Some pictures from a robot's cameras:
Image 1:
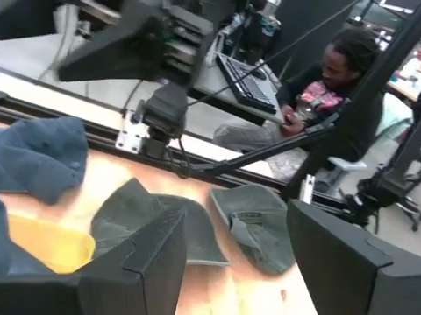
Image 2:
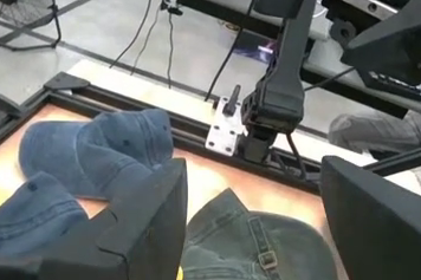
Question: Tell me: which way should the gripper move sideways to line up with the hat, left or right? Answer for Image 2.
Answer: Left

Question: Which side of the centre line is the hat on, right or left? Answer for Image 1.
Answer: Left

